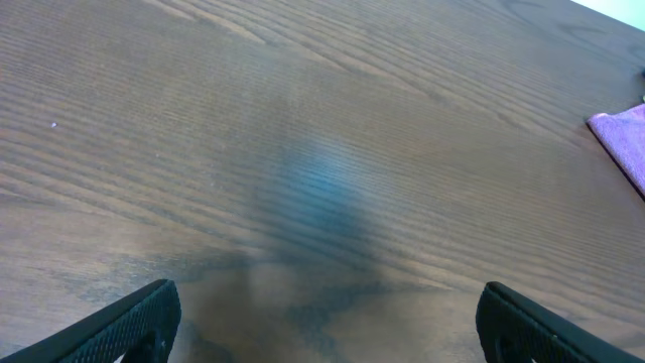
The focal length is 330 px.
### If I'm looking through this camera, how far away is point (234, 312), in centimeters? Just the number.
18.1

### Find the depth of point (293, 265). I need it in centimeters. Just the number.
20.2

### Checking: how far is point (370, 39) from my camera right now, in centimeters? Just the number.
33.0

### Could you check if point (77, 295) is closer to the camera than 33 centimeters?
yes

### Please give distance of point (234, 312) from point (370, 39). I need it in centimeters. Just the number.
28.0

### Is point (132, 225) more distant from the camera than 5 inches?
yes

